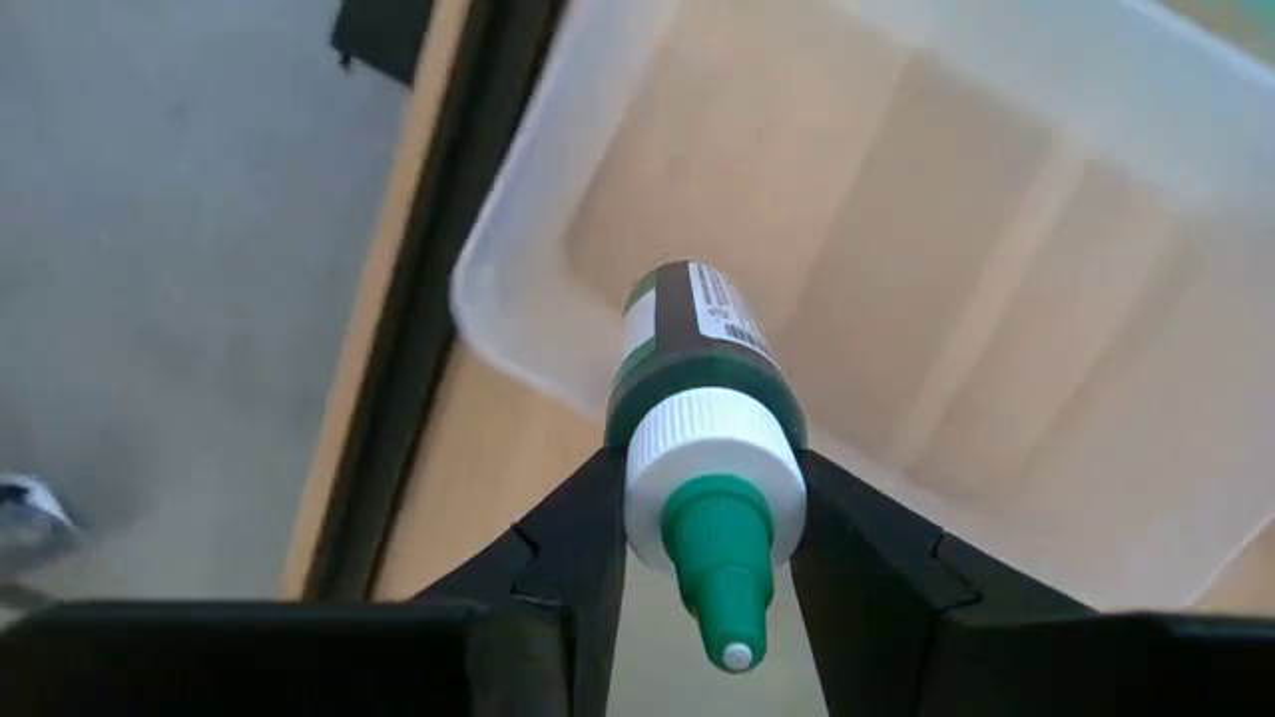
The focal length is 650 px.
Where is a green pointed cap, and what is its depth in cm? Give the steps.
Pixel: (714, 520)
Edge pixels: (717, 475), (717, 666)
Apparent span = 666 − 475 = 191 px
Physical span ≈ 2.3 cm
Depth = focal length × physical span / apparent span = 650 × 2.3 / 191 = 7.8 cm
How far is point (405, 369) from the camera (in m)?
0.206
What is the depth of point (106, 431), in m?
1.267
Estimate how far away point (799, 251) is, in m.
0.199
